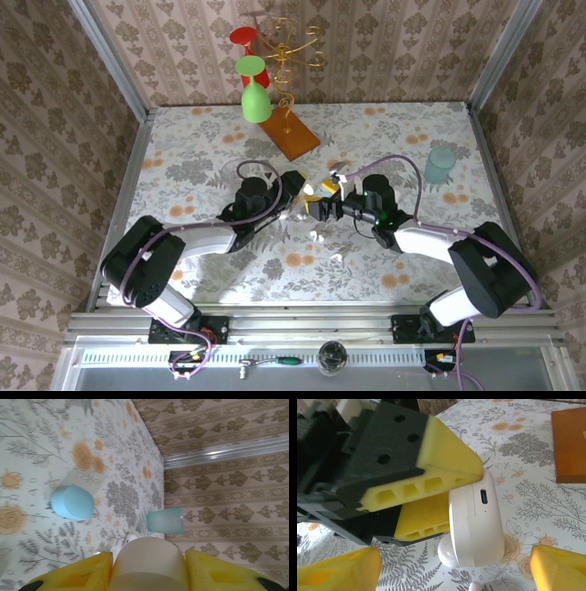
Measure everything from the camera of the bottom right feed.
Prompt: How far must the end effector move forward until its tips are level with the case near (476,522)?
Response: ~0.3in

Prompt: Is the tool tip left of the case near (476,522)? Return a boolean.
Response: true

